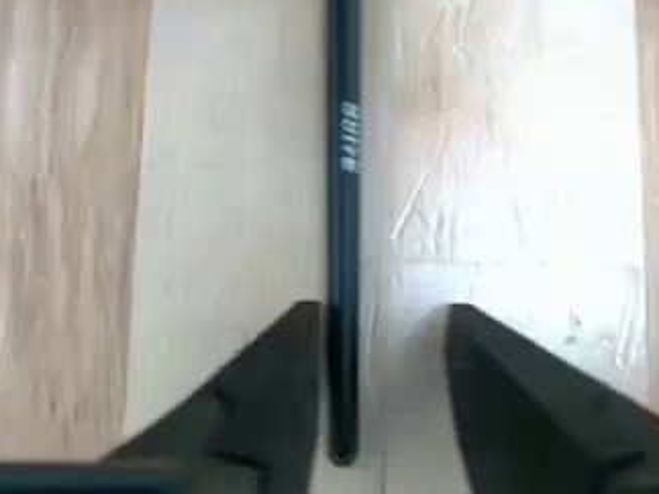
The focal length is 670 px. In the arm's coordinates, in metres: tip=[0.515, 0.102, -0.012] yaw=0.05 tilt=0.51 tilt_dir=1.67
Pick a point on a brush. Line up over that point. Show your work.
Brush: at (339, 133)
Going straight down, the gripper lands at: (385, 329)
Error right in the picture ≈ -0.007 m
Error up in the picture ≈ 0.033 m
Picture right, in the arm's axes = (cos(yaw), sin(yaw)) = (cos(0.05), sin(0.05)) = (0.999, 0.050)
Picture up, in the arm's axes = (-sin(yaw), cos(yaw)) = (-0.050, 0.999)
Move = error right × picture right + error up × picture up = -0.007 × (0.999, 0.050) + 0.033 × (-0.050, 0.999) = (-0.009, 0.033) m
New position = tip + move = (0.515, 0.102) + (-0.009, 0.033) = (0.506, 0.135) m
Distance to move = √((-0.009)² + 0.033²) = 0.034 m
Lined up already (within 0.02 m)? 0.034 ≥ 0.02, so no
